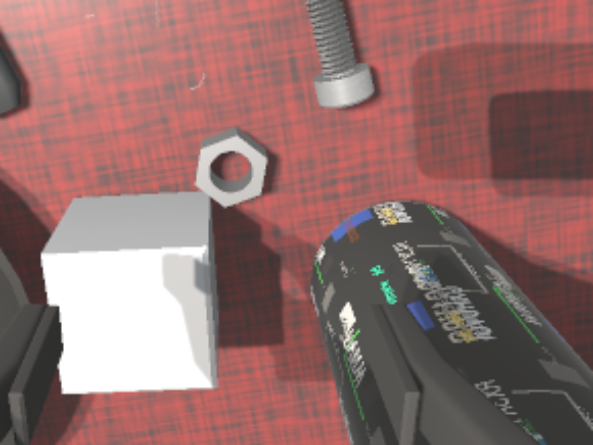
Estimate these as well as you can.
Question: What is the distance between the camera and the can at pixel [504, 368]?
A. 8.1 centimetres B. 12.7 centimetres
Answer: B.

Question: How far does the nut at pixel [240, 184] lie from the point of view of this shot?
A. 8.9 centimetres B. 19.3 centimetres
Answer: B.

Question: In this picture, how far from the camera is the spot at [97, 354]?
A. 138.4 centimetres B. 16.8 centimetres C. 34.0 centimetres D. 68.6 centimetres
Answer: B.

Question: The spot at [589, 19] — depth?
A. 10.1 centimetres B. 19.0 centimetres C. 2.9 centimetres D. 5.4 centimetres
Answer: B.

